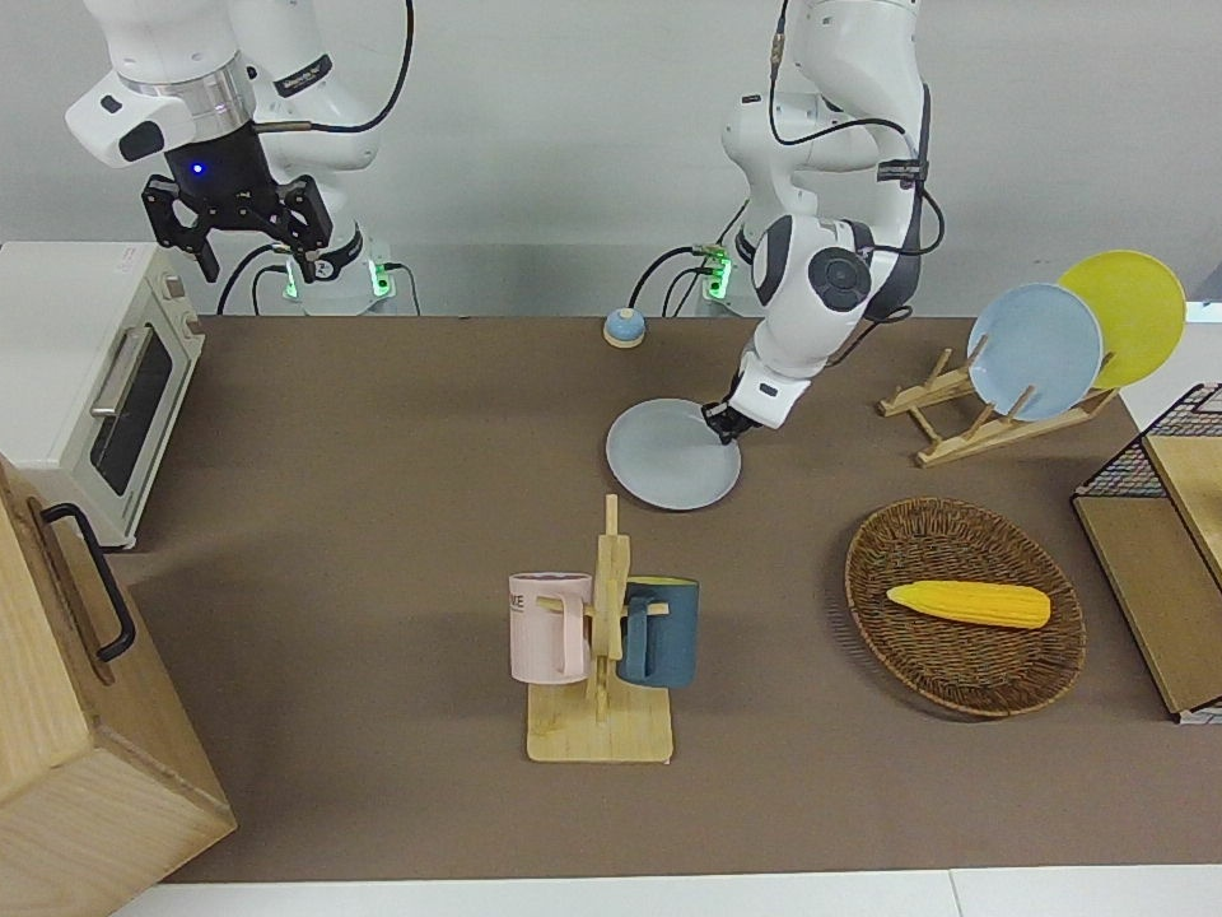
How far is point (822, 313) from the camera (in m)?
0.80
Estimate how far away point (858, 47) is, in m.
0.81
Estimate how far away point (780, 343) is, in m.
0.86
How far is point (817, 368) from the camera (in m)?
0.89
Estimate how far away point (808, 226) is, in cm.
86.1
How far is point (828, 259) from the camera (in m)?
0.80
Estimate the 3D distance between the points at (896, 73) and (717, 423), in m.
0.44
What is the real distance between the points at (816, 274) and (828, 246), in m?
0.04
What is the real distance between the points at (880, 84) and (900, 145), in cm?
7.1
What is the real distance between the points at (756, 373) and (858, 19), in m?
0.38
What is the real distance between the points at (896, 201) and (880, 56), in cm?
15.1
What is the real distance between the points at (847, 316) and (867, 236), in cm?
13.5
